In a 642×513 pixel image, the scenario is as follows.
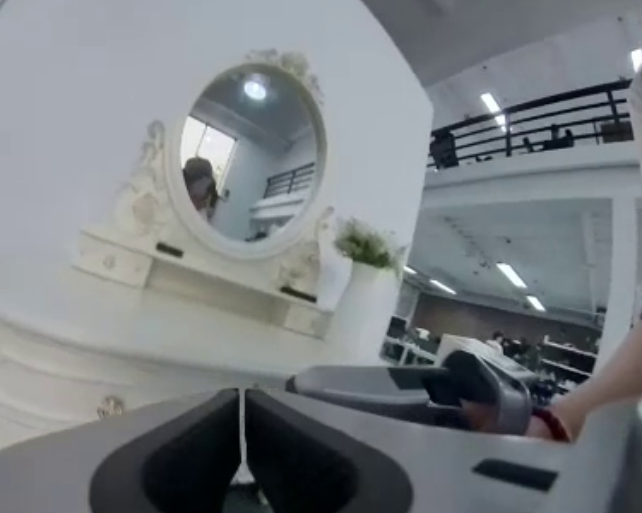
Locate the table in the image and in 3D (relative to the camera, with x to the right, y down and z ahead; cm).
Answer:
(124, 339), at (-21.2, 9.4, 22.1)

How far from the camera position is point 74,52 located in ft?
1.32

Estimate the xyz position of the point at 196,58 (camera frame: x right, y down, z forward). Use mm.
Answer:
(-326, -594, 595)

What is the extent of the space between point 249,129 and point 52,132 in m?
0.57

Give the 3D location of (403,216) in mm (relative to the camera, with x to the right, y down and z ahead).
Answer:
(372, -179, 1194)

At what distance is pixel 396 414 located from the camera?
13.5 centimetres

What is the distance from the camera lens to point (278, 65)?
0.73 meters

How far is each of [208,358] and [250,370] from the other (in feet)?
0.22

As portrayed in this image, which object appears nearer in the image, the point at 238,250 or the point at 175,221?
the point at 175,221

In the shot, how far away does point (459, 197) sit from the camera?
3.25 metres

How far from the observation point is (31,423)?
0.14m

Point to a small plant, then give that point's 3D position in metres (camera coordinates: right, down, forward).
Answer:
[365, 245], at (0.116, -0.029, 0.692)

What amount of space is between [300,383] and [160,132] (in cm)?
70.0

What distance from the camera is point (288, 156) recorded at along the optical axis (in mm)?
817

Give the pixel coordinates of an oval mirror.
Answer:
(252,161)

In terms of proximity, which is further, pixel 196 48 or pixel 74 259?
pixel 196 48

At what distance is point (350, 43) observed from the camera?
3.226 ft

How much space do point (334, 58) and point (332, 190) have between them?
1.829 feet

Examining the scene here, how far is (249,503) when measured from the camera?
757mm

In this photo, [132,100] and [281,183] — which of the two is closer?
[132,100]
